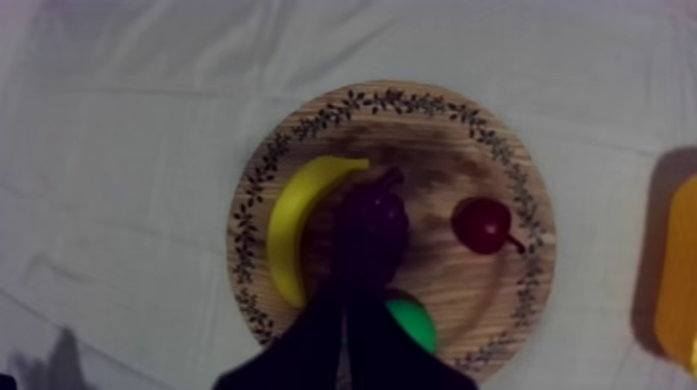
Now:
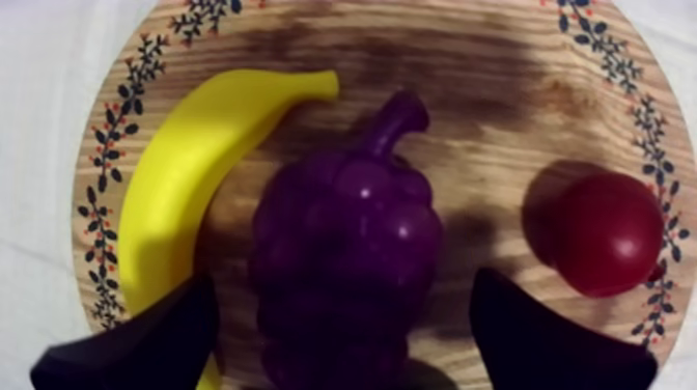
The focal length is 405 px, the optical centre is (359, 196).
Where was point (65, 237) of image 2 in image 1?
[218, 231]
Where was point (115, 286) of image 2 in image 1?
[251, 254]
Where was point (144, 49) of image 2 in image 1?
[277, 140]
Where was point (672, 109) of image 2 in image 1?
[532, 168]
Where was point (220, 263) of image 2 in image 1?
[310, 243]
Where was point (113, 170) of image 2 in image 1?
[258, 196]
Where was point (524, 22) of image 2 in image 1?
[452, 134]
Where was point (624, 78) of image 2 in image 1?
[503, 156]
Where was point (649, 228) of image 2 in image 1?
[498, 219]
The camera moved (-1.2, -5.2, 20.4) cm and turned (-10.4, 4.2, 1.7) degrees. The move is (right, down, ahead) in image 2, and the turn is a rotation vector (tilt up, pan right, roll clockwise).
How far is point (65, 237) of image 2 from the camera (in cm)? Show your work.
In image 1: (218, 231)
Lens distortion: too large to triangulate
Estimated depth ≈ 17.7 cm
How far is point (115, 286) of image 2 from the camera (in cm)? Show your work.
In image 1: (251, 254)
Lens distortion: too large to triangulate
Estimated depth ≈ 16.6 cm
